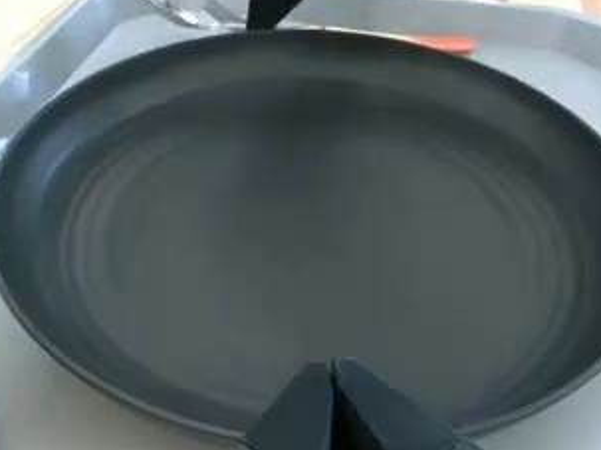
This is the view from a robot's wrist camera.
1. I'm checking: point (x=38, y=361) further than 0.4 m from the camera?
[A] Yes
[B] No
B
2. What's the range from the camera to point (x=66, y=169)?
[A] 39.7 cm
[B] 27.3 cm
B
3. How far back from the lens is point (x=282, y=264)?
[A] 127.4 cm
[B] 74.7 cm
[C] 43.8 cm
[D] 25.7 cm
D
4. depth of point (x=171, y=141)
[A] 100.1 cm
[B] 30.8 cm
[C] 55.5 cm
B
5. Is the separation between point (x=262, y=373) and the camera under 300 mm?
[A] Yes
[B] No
A
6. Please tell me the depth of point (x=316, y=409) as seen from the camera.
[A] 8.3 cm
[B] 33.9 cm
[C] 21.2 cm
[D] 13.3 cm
A
